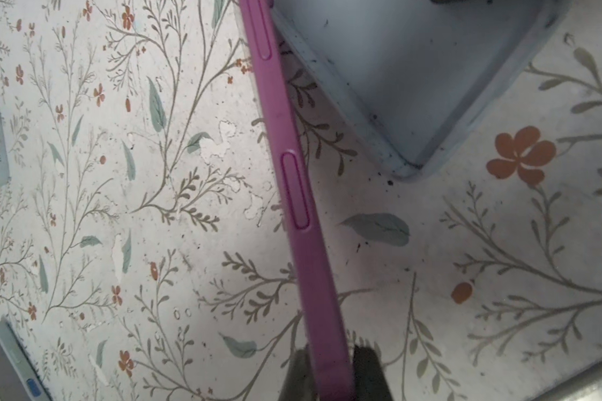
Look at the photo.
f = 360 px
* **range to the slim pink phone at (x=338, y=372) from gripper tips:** 22 millimetres.
